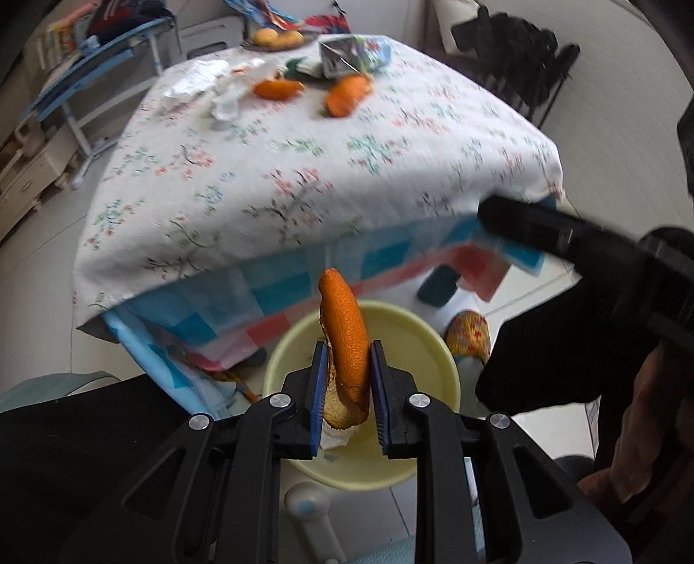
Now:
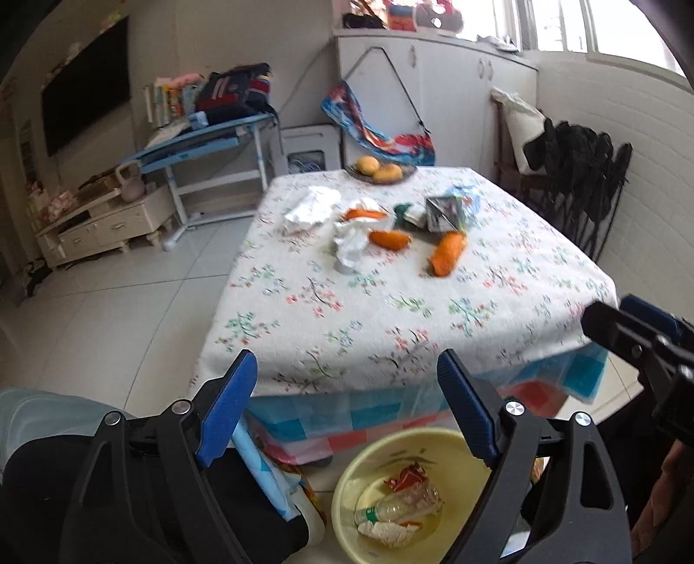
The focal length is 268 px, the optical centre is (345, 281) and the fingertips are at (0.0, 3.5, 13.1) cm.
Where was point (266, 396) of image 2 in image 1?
[146, 292]
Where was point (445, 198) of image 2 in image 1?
[343, 40]
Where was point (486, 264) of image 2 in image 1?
[396, 107]
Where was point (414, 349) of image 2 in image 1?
[302, 192]
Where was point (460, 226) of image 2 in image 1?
[363, 69]
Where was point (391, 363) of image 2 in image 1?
[275, 214]
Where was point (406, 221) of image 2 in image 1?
[299, 72]
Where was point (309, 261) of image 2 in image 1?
[184, 129]
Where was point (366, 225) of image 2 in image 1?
[247, 77]
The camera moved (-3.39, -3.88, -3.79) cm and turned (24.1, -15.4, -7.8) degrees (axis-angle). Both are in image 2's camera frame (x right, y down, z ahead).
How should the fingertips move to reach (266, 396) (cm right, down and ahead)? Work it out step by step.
Same point in image 1: (146, 292)
Lens distortion: too large to triangulate
Depth ≈ 21.6 cm
Right of the camera ≈ -7.1 cm
Down from the camera ≈ 10.2 cm
From the fingertips = (right, down, depth) - fingertips = (-7.1, 10.2, 21.6) - (0.0, 3.5, 13.1) = (-7.1, 6.7, 8.5) cm
If I closed now, would that point be between the fingertips? no
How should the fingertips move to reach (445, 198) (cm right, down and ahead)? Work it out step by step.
Same point in image 1: (343, 40)
Lens distortion: too large to triangulate
Depth ≈ 28.4 cm
Right of the camera ≈ 11.6 cm
Down from the camera ≈ -9.6 cm
From the fingertips = (right, down, depth) - fingertips = (11.6, -9.6, 28.4) - (0.0, 3.5, 13.1) = (11.6, -13.1, 15.3) cm
If I closed now, would that point be between the fingertips? no
